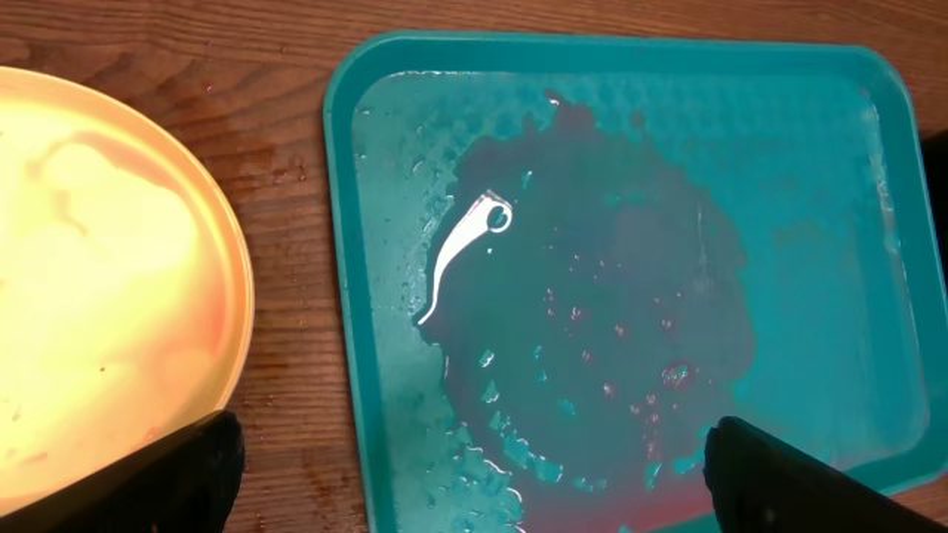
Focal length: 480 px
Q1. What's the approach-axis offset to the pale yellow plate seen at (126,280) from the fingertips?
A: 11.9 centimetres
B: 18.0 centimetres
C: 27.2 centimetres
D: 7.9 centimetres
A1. A

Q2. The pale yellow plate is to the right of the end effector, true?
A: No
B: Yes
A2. A

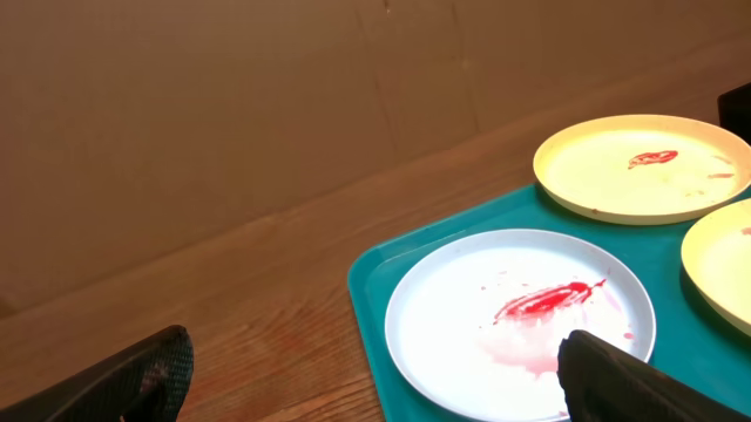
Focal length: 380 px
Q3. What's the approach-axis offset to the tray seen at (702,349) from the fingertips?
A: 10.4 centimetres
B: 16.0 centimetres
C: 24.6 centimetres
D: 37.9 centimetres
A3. A

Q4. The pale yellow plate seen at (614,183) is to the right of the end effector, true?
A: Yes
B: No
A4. A

